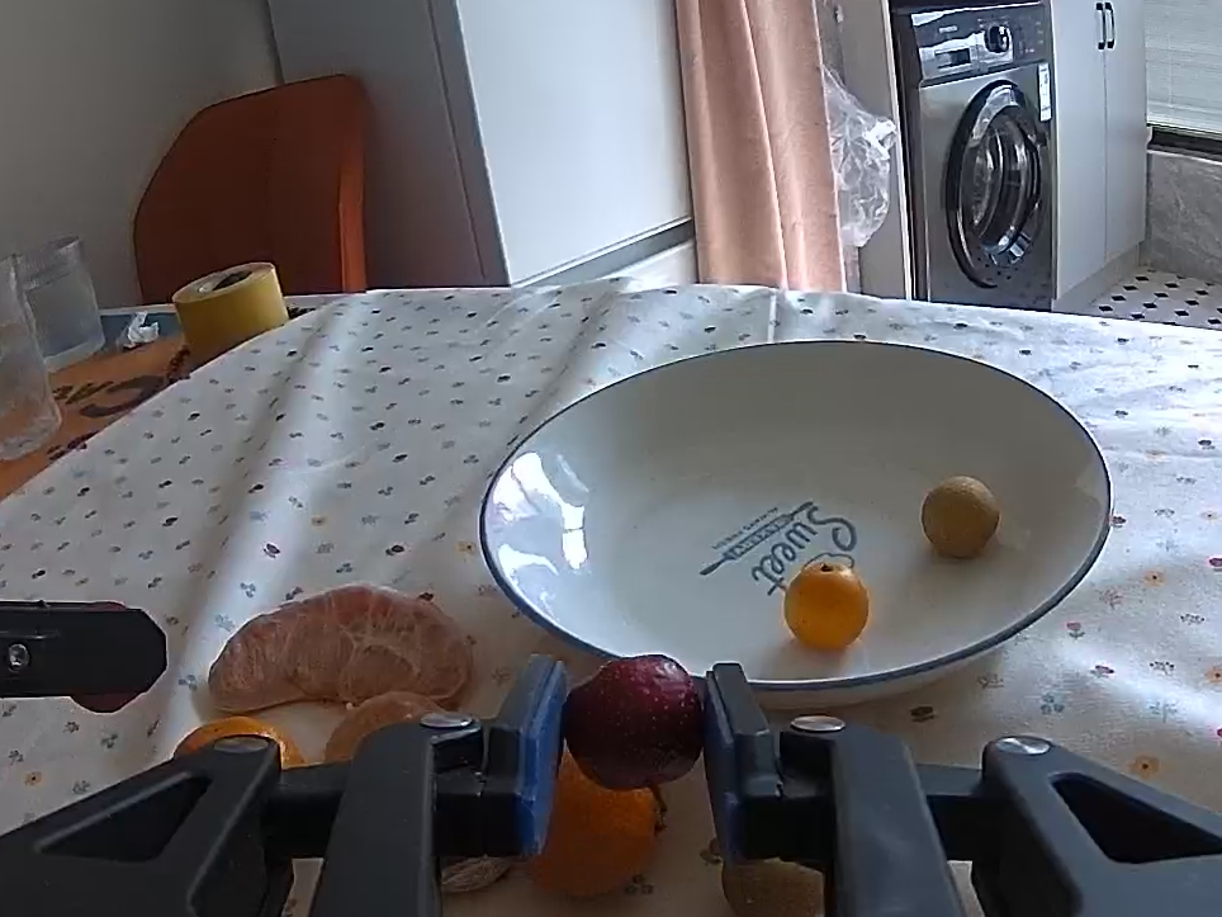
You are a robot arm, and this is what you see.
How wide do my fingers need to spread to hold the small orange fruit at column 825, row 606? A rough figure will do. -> Approximately 26 millimetres
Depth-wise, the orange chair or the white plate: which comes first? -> The white plate
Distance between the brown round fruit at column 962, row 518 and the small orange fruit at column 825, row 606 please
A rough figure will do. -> Approximately 64 millimetres
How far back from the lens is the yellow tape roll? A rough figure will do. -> Approximately 611 millimetres
